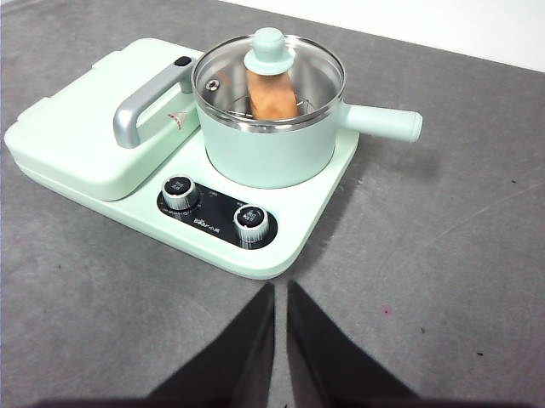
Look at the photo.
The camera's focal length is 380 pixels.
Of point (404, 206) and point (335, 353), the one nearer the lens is point (335, 353).
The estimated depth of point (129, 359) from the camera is 35.7 cm.
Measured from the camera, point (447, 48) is 70.2 cm away.
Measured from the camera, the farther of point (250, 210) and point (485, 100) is point (485, 100).
